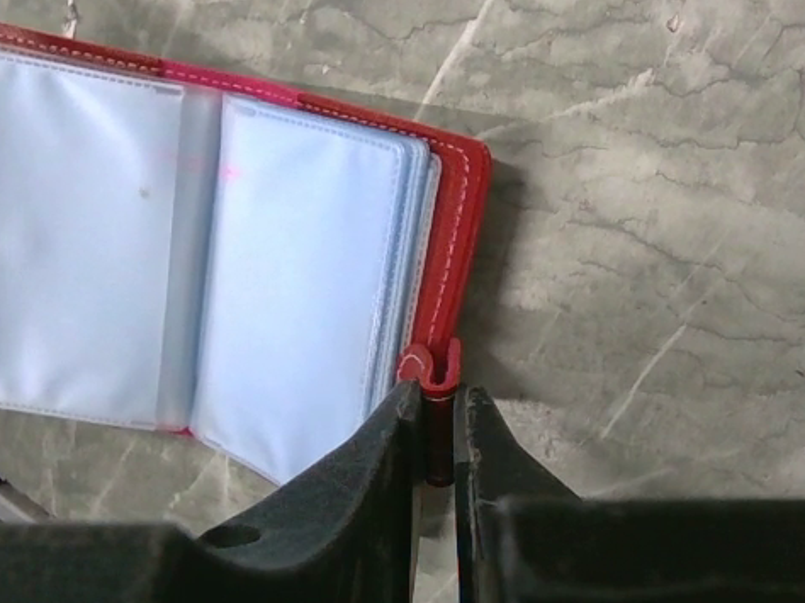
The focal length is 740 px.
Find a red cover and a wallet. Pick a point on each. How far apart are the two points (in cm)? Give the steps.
Red cover: at (428, 364), depth ≈ 16.2 cm
Wallet: at (209, 226), depth ≈ 18.1 cm
Offset across the image ≈ 6.4 cm
Depth offset = 18.1 - 16.2 = 1.9 cm
Straight-line distance = √(offset across the image² + depth offset²) = √(6.4² + 1.9²) = 6.7 cm
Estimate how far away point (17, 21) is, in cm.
23.0
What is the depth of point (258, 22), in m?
0.186
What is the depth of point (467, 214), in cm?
15.8
